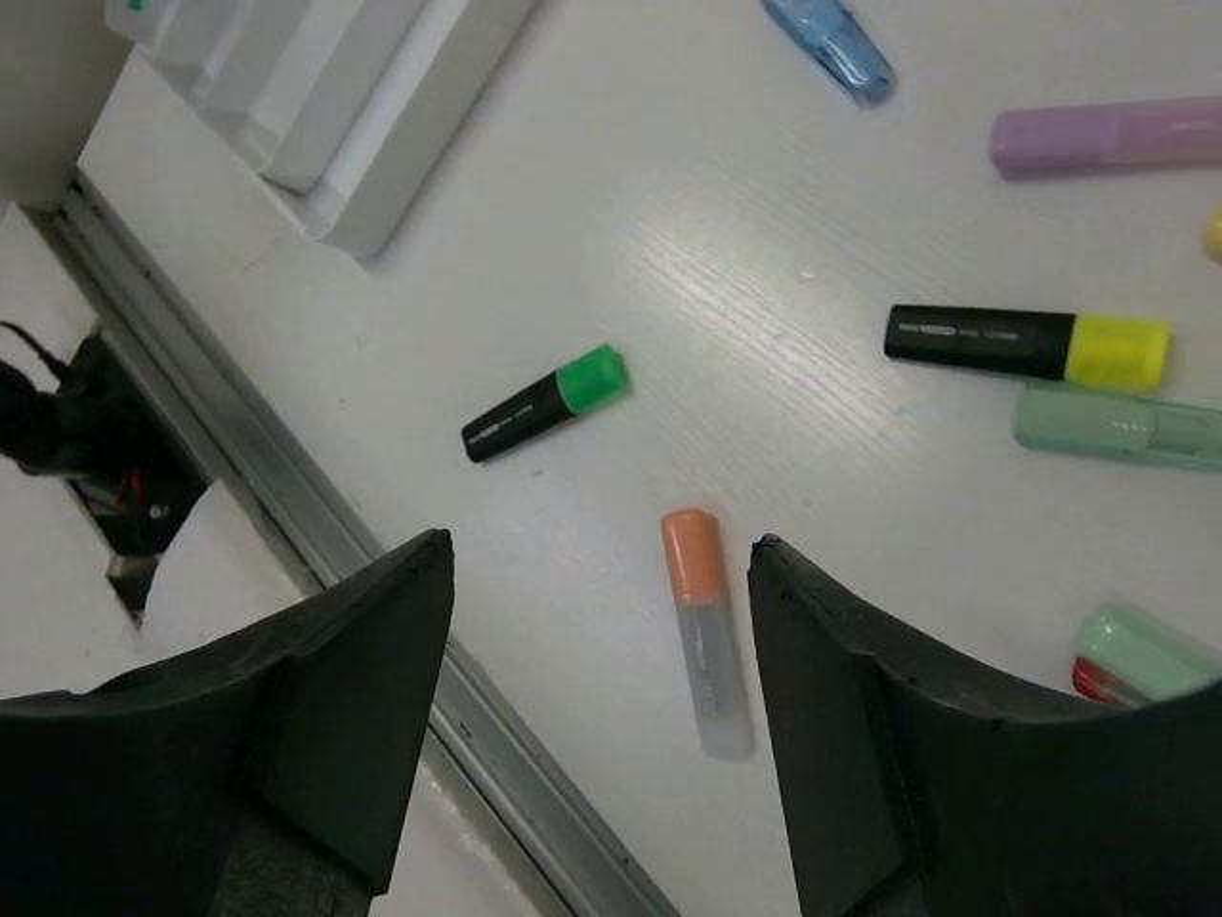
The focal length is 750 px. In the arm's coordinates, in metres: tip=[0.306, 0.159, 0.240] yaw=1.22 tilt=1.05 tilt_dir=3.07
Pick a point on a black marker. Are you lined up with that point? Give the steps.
Black marker: pixel (592, 381)
Going straight down, the gripper lands at: (825, 543)
Gap right in the image ≈ -0.113 m
Gap up in the image ≈ 0.083 m
Image right, in the arm's axes = (cos(yaw), sin(yaw)) = (cos(1.22), sin(1.22)) = (0.344, 0.939)
Image up, in the arm's axes = (-sin(yaw), cos(yaw)) = (-0.939, 0.344)
Move = gap right * image right + gap up * image up = -0.113 * (0.344, 0.939) + 0.083 * (-0.939, 0.344) = (-0.117, -0.078) m
New position = tip + move = (0.306, 0.159) + (-0.117, -0.078) = (0.189, 0.081) m
Length of the move = sqrt((-0.117)^2 + (-0.078)^2) = 0.141 m
Lined up (within 0.02 m)? 0.141 >= 0.02, so no
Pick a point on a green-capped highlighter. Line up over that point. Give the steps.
Green-capped highlighter: pixel (1062, 419)
Going straight down, the gripper lands at: (825, 543)
Gap right in the image ≈ 0.099 m
Gap up in the image ≈ 0.049 m
Image right, in the arm's axes = (cos(yaw), sin(yaw)) = (cos(1.22), sin(1.22)) = (0.344, 0.939)
Image up, in the arm's axes = (-sin(yaw), cos(yaw)) = (-0.939, 0.344)
Move = gap right * image right + gap up * image up = 0.099 * (0.344, 0.939) + 0.049 * (-0.939, 0.344) = (-0.012, 0.110) m
New position = tip + move = (0.306, 0.159) + (-0.012, 0.110) = (0.294, 0.269) m
Length of the move = sqrt((-0.012)^2 + 0.110^2) = 0.111 m
Lined up before moving (within 0.02 m)? 0.111 >= 0.02, so no
